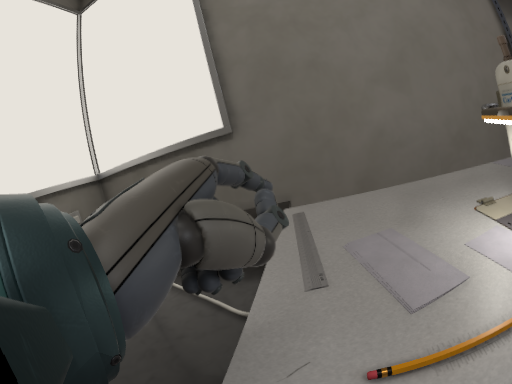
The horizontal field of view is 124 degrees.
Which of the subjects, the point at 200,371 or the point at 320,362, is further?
the point at 200,371

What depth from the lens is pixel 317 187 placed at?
2.919 feet

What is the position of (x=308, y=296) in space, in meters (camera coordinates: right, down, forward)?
(0.059, 0.118, 0.244)

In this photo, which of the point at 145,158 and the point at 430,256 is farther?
the point at 145,158

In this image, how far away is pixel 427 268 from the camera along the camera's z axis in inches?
8.18

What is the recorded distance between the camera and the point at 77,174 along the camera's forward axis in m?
0.966

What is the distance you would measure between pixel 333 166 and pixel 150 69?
910 millimetres

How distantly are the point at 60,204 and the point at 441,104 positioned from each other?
5.657 ft

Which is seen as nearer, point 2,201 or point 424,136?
point 2,201

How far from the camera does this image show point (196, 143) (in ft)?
3.058

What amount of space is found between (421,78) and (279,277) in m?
0.929

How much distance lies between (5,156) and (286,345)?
1.162 metres

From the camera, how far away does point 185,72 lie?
885mm

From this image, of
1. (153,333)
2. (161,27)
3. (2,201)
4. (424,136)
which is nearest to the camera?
(2,201)

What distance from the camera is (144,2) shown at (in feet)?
2.741

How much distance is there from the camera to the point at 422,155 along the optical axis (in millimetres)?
768

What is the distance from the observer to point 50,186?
31.33 inches

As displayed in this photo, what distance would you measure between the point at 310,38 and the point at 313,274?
2.809 ft

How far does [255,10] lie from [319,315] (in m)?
1.037

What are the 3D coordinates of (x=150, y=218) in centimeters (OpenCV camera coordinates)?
(-3.3, 0.8, 6.8)

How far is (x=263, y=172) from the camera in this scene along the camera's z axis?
921mm

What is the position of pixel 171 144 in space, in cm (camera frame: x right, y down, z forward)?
(-36.8, -20.7, 97.0)

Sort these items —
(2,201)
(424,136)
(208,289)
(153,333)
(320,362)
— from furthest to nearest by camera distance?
(424,136) > (153,333) > (320,362) > (208,289) > (2,201)
